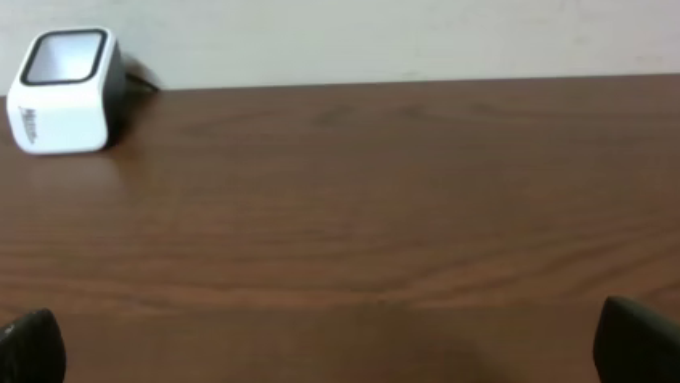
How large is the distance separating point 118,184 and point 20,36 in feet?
0.874

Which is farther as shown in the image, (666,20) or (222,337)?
(666,20)

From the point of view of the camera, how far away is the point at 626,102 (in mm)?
545

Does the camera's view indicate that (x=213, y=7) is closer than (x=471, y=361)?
No

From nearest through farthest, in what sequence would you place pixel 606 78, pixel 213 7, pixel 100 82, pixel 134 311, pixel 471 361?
1. pixel 471 361
2. pixel 134 311
3. pixel 100 82
4. pixel 213 7
5. pixel 606 78

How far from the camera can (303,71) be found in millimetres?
594

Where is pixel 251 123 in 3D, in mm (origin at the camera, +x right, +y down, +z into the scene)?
(-90, -70, 526)

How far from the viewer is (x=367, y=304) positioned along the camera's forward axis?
32.2 cm

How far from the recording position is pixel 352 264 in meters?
0.350

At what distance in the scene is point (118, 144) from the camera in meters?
0.497

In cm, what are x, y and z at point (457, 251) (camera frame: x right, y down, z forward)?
(7.9, 4.0, 35.9)

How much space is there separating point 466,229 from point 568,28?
13.06 inches

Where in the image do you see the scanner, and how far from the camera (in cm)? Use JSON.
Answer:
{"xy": [65, 92], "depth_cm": 45.3}

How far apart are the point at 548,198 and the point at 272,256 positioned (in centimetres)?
21.7

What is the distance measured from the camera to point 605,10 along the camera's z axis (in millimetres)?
569

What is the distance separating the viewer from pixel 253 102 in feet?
1.859

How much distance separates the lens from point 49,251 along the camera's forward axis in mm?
367
